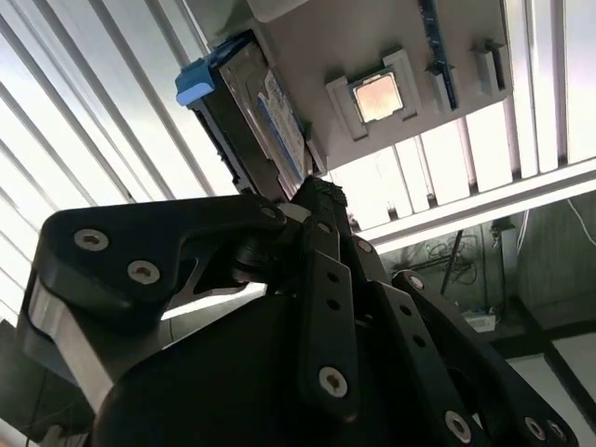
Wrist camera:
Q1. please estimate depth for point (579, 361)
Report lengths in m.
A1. 1.461 m

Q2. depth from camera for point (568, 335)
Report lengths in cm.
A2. 155.4 cm

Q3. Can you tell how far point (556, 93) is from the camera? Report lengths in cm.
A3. 30.6 cm

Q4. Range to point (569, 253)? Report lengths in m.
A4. 1.396 m

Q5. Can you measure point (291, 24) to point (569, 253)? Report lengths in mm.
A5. 1558 mm

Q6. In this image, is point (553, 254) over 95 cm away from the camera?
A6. yes

